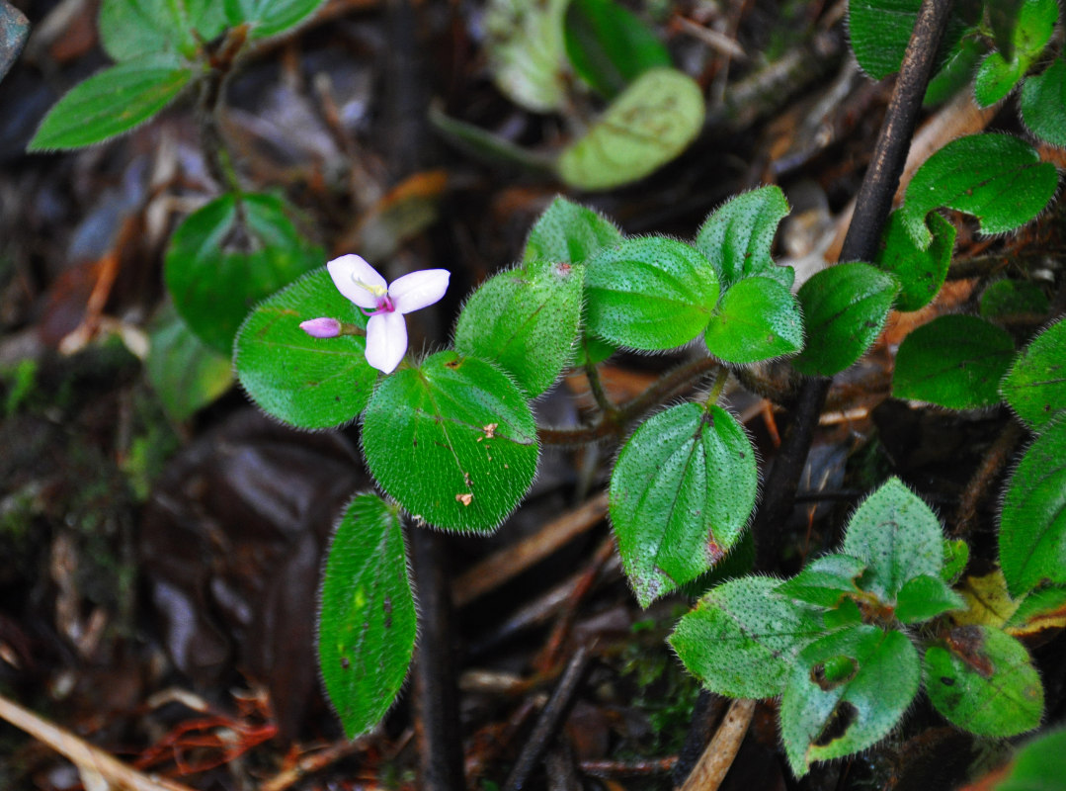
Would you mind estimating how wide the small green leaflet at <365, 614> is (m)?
The small green leaflet at <365, 614> measures 0.014 metres across.
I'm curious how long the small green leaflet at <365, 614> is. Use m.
A ruler laid along the small green leaflet at <365, 614> would read about 0.035 metres.
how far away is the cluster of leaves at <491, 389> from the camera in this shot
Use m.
The cluster of leaves at <491, 389> appears at a camera distance of 0.155 metres.
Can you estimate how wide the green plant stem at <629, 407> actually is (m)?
The true width of the green plant stem at <629, 407> is 0.003 metres.
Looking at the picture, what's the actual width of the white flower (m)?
The real width of the white flower is roughly 0.015 metres.
